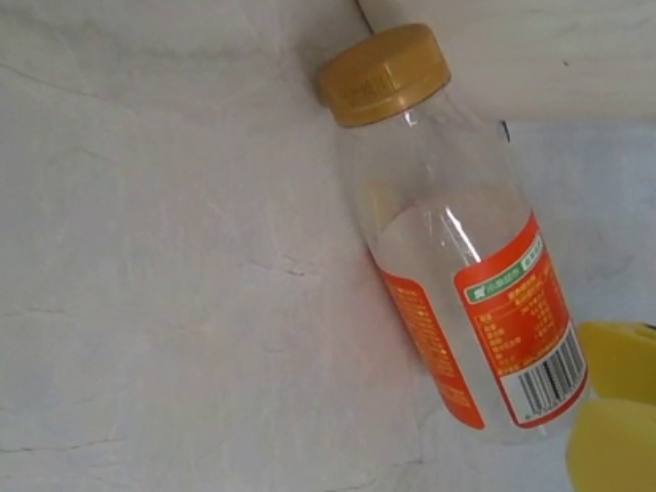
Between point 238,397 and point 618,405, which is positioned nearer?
point 618,405

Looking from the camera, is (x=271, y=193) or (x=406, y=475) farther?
(x=406, y=475)

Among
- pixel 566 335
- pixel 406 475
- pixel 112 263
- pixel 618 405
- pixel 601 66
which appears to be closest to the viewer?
pixel 618 405

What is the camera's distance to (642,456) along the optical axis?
0.278 ft

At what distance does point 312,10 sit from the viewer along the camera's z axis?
0.699 ft

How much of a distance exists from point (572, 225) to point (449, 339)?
0.705 feet

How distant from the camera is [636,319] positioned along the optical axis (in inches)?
20.84

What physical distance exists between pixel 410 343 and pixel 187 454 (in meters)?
0.120

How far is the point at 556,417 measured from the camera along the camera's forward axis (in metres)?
0.246

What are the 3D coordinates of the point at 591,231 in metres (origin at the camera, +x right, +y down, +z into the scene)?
(0.173, -0.010, 0.438)

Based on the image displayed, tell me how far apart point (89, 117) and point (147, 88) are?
0.020 metres

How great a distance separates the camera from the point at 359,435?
25.8 cm

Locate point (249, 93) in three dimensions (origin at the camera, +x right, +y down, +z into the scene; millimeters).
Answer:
(-25, -49, 195)

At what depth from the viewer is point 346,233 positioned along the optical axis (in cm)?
23.9

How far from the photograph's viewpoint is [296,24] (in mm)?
208

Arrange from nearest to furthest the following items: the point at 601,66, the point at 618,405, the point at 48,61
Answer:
the point at 618,405 < the point at 48,61 < the point at 601,66

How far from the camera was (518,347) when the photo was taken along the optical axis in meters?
0.228

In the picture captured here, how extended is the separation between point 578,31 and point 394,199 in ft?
0.260

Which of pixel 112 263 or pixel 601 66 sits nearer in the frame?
pixel 112 263

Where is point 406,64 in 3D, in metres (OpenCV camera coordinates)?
(0.024, -0.055, 0.189)

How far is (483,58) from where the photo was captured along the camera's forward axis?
22.3 centimetres

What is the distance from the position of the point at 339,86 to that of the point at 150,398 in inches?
4.42
